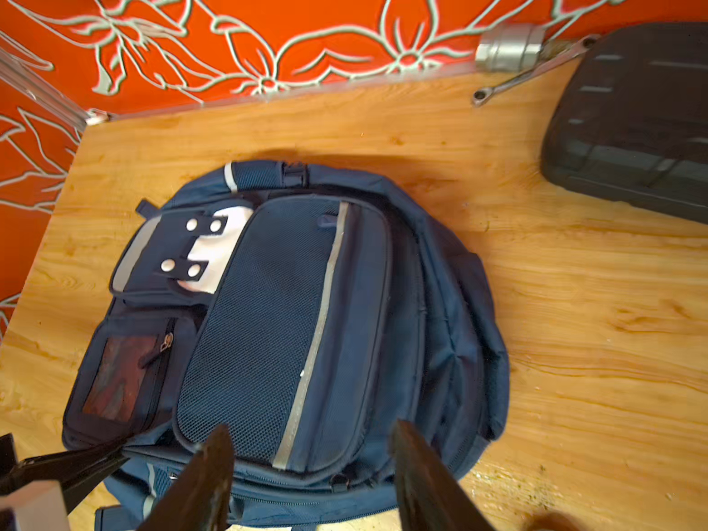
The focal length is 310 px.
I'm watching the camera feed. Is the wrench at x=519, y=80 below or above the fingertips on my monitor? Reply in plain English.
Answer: In the picture, the wrench at x=519, y=80 is above the fingertips.
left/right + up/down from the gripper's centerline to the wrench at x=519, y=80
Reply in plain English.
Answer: Move 25.1 cm to the right and 10.6 cm up.
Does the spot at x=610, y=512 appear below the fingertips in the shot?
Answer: Yes.
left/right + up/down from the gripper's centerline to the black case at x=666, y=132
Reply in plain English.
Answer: Move 28.4 cm to the right and 6.5 cm up.
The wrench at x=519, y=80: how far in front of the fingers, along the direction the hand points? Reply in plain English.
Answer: 35.1 cm along the approach axis.
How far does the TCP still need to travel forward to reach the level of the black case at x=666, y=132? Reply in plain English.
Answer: About 19.4 cm along the axis.
